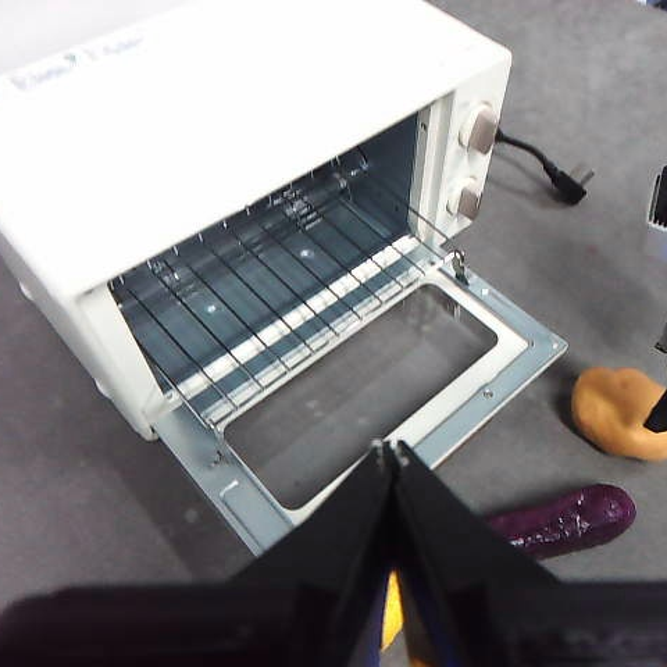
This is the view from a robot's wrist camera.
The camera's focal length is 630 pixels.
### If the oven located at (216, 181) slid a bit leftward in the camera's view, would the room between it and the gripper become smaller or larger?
Larger.

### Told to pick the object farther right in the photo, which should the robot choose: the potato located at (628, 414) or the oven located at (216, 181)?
The potato.

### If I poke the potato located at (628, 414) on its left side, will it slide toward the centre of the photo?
No.

